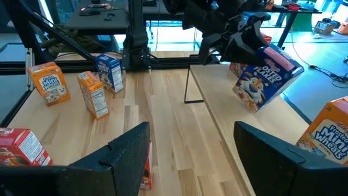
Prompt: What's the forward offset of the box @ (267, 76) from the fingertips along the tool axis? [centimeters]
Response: 21.4 cm

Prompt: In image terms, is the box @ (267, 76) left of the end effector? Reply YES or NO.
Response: NO

